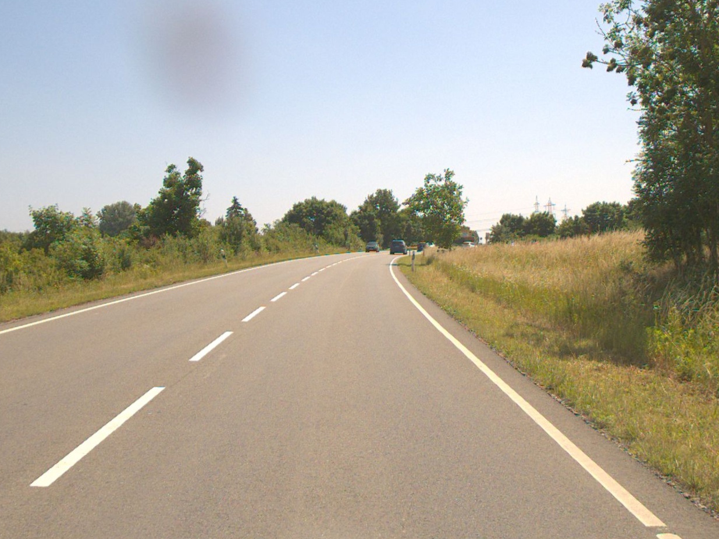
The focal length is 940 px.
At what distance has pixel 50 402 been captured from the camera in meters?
8.65

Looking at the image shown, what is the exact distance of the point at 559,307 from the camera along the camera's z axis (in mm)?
18426

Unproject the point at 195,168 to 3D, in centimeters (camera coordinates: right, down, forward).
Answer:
(-970, -572, 5541)

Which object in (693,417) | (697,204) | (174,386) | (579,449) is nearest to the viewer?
(579,449)

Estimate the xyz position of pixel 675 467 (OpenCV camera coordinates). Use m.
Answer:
(2.19, 1.30, 6.55)

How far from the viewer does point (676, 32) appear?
55.0ft

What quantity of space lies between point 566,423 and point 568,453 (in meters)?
1.27

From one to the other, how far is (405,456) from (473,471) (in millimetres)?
609

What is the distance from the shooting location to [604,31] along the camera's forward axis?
21.3 metres

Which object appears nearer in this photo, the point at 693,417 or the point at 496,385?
the point at 693,417

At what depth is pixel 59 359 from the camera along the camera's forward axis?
459 inches

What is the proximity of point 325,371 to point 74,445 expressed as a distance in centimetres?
445

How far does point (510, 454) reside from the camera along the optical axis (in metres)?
6.77

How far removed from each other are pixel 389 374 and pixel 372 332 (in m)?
4.86

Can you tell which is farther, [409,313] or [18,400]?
[409,313]

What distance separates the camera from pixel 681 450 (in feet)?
22.4

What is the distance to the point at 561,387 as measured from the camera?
10.1m

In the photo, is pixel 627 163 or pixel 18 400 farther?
pixel 627 163

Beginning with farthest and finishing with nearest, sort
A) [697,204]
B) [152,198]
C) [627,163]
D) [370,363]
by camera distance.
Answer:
[152,198], [627,163], [697,204], [370,363]

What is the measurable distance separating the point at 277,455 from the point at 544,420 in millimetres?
2515

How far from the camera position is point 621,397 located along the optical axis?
9.37 meters

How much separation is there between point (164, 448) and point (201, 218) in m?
49.7

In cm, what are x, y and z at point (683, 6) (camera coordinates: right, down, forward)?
(547, -424, 1571)
